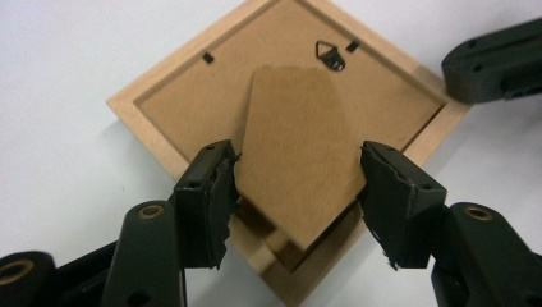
The distance from the camera to the turn clips seen at (x=209, y=56) is 5.5 inches.
A grasp on the cardboard easel stand seen at (x=297, y=159) requires a jaw opening of about 1.6 inches.
The camera is separated from the cardboard easel stand seen at (x=297, y=159) by 3.6 inches.
